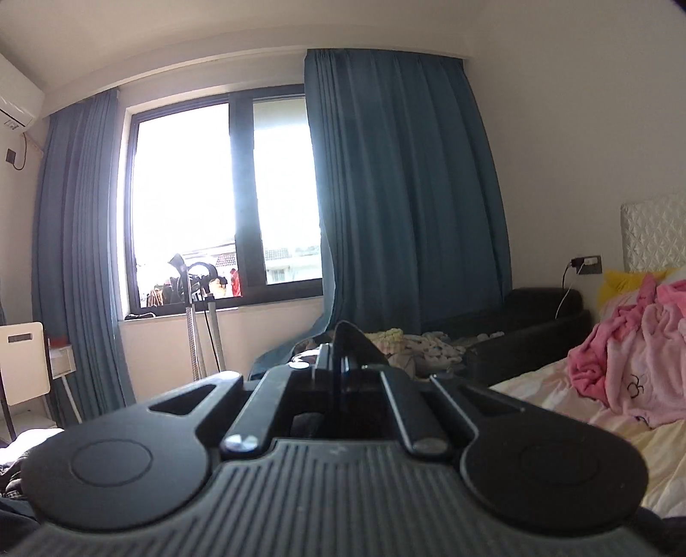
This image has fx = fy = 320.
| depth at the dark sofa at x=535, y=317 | 146 cm. |
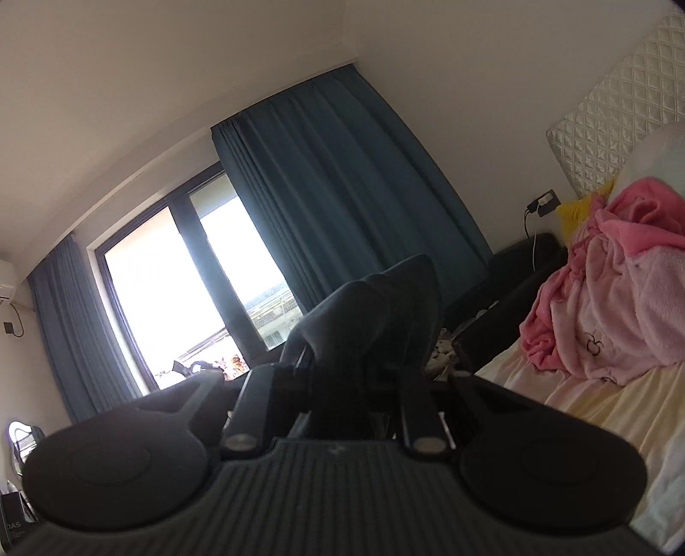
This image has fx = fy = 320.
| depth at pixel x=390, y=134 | 197 cm. |
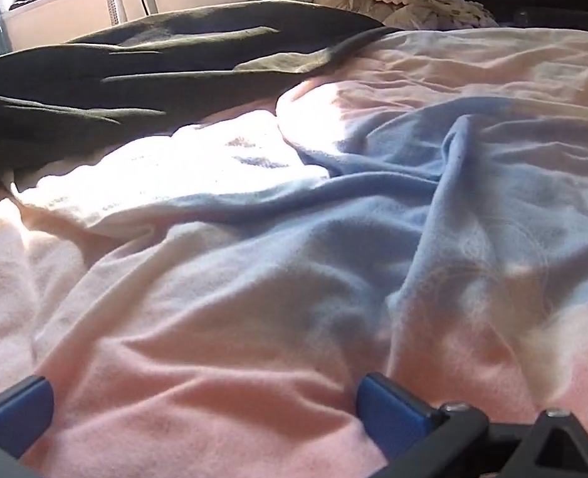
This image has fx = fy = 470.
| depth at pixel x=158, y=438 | 12 cm. |
